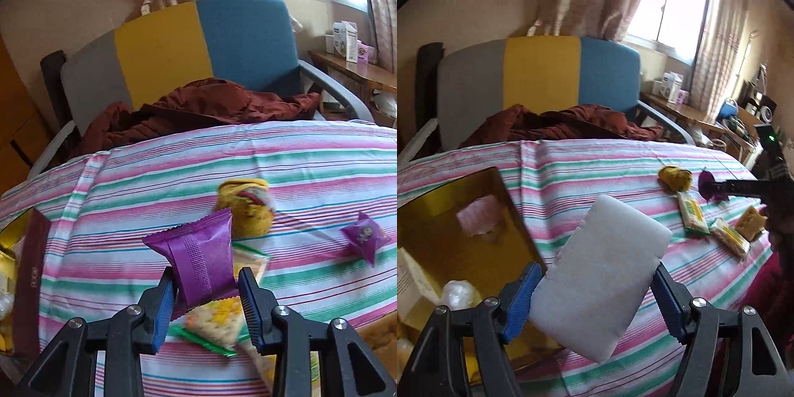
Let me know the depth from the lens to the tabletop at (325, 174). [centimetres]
Roughly 24.3 centimetres
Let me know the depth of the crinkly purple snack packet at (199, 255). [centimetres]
Roughly 10.6 centimetres
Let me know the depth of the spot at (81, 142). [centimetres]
Roughly 55.0 centimetres
